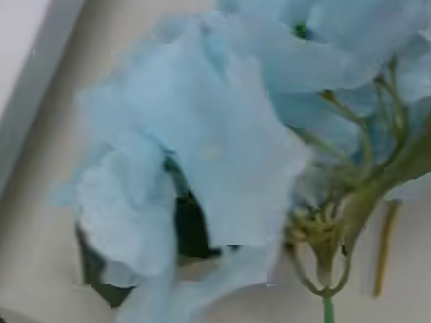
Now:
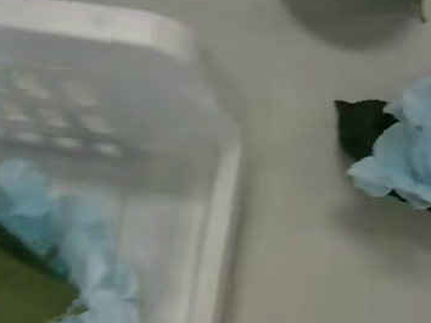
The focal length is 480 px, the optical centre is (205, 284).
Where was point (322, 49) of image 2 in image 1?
out of view
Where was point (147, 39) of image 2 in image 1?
out of view
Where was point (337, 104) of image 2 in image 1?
out of view
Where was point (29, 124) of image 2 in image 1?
out of view
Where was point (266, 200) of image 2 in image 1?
out of view
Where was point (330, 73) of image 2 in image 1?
out of view
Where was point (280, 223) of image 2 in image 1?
out of view
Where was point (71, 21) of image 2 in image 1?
out of view
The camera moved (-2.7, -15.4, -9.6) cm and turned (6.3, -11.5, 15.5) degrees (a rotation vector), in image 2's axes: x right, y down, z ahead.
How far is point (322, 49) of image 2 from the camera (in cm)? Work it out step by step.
Same point in image 1: out of view, so can't triangulate
Depth by eye ≈ 30.4 cm
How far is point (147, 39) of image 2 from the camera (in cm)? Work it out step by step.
Same point in image 1: out of view, so can't triangulate
Depth by eye ≈ 19.2 cm
